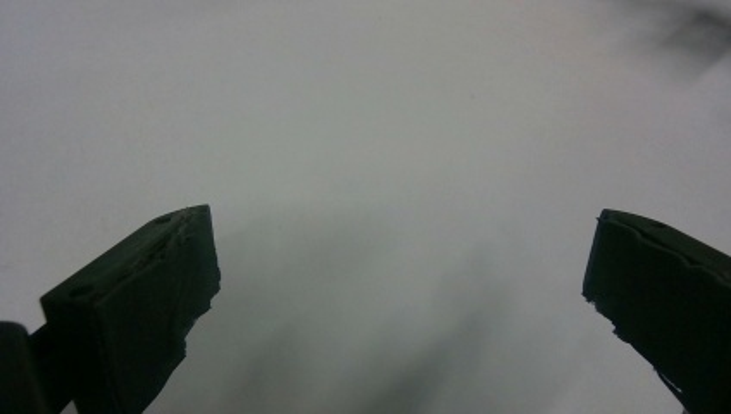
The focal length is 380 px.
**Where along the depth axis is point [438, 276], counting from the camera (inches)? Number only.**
5.7

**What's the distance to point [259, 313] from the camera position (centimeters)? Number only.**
12.4

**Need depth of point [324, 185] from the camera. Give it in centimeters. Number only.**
15.9

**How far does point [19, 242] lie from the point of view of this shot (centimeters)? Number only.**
12.3

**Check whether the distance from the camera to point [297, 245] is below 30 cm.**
yep

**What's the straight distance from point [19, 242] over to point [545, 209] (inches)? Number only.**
8.1

